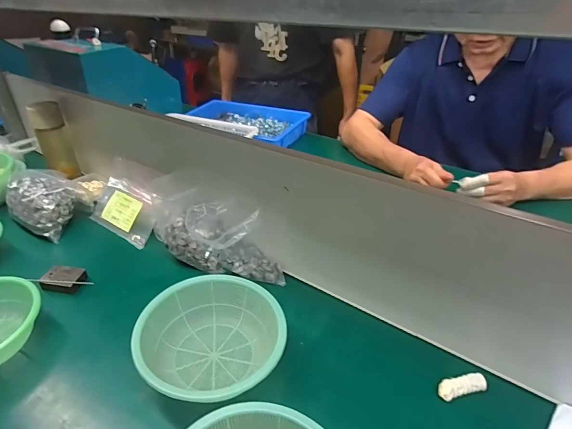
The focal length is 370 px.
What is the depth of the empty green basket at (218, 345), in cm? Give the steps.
Edge pixels: (130, 338), (286, 338)
True size ≈ 20.4 cm
Size in pixels = 286 - 130 = 156 px
Depth = focal length × true size / size in pixels = 370 × 20.4 / 156 = 48.4 cm
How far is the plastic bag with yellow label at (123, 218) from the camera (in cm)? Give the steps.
Edge pixels: (98, 197), (152, 230)
True size ≈ 12.8 cm
Size in pixels = √((152 - 98)² + (230 - 197)²) = 63 px
Depth = focal length × true size / size in pixels = 370 × 12.8 / 63 = 75.2 cm
